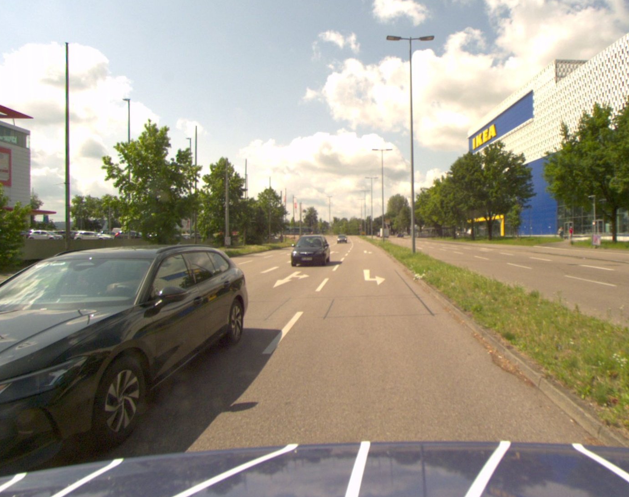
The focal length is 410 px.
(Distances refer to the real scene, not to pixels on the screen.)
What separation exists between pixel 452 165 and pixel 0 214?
5845cm

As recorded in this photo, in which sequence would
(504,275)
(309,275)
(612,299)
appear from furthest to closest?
(309,275) > (504,275) > (612,299)

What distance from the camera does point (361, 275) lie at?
1573 cm

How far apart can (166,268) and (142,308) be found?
1.78 feet

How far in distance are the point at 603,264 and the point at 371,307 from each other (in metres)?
17.9

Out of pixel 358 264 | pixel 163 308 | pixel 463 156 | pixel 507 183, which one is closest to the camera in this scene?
pixel 163 308

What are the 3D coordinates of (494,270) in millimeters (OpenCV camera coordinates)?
(7572, 927, 16405)

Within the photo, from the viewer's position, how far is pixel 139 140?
3451cm

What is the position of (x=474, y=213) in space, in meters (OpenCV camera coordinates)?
(28.46, -6.17, 69.58)

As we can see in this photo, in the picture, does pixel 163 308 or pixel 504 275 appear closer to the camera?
pixel 163 308

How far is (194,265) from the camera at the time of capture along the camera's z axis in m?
5.66

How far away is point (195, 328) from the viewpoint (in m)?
4.80

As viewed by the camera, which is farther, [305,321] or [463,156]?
[463,156]

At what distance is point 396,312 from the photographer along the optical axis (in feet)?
27.9

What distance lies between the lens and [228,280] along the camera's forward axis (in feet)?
21.1

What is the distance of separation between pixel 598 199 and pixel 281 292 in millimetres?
36946

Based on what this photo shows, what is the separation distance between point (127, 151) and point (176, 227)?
7105 mm

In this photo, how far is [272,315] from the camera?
8.93 metres

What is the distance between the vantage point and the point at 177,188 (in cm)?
3491

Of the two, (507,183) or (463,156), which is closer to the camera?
(507,183)

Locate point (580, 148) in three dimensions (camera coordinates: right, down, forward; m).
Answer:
(27.22, -10.15, 38.74)

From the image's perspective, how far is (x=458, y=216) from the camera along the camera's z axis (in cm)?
7348

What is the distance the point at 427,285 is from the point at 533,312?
429 cm
